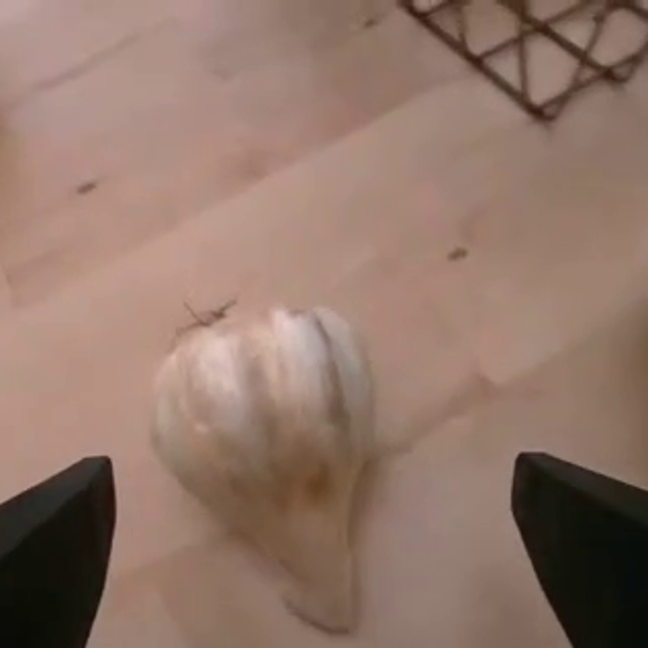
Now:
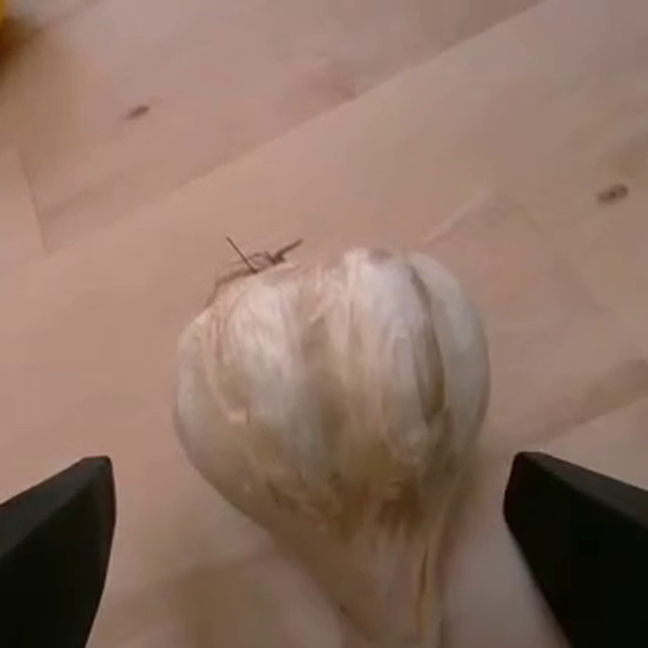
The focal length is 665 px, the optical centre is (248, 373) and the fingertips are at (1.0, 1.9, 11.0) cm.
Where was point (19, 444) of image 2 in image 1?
[10, 466]
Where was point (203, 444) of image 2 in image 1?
[176, 449]
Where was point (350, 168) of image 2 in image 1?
[266, 236]
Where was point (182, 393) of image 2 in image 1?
[161, 413]
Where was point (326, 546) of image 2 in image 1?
[268, 517]
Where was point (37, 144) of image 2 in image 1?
out of view
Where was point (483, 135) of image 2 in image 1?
[364, 210]
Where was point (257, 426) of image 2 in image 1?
[217, 434]
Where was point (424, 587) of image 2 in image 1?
[341, 541]
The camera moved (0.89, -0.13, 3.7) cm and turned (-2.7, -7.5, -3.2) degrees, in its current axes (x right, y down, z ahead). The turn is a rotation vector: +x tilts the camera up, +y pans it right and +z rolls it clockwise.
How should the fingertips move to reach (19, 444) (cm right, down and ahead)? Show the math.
Same point in image 1: (10, 466)
Lens distortion: small
Without the rotation = (10, 466) rotated by (2.7, 7.5, 3.2) degrees = (102, 421)
Shift in x = 102 - 19 = 83 px
Pixels from centre = 102 - 248 = -146 px
Depth = (focal length * move right - pixels from centre * move ahead) / shift = (665 * 0.89 - (-146) * 3.7) / 83 = (591.85 - (-540.2)) / 83 = 1132.05 / 83 = 13.6 cm
Right of the camera = (x - centre x) * depth / focal length = (19 - 248) * 13.6 / 665 = -4.7 cm
Down from the camera = (y - centre y) * depth / focal length = (444 - 373) * 13.6 / 665 = 1.5 cm
From the fingertips = (right, down, depth) - fingertips = (-4.7, 1.5, 13.6) - (1.0, 1.9, 11.0) = (-5.7, -0.4, 2.6) cm
Is that point where the fingertips would close? no
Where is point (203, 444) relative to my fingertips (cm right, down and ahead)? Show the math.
Same point in image 1: (176, 449)
Lens distortion: small
Without the rotation = (176, 449) rotated by (2.7, 7.5, 3.2) degrees = (260, 415)
Shift in x = 260 - 203 = 57 px
Pixels from centre = 260 - 248 = 12 px
Depth = (focal length * move right - pixels from centre * move ahead) / shift = (665 * 0.89 - 12 * 3.7) / 57 = (591.85 - 44.4) / 57 = 547.45 / 57 = 9.6 cm
Right of the camera = (x - centre x) * depth / focal length = (203 - 248) * 9.6 / 665 = -0.6 cm
Down from the camera = (y - centre y) * depth / focal length = (444 - 373) * 9.6 / 665 = 1.0 cm
From the fingertips = (right, down, depth) - fingertips = (-0.6, 1.0, 9.6) - (1.0, 1.9, 11.0) = (-1.6, -0.9, -1.4) cm
Is that point where the fingertips would close? maybe
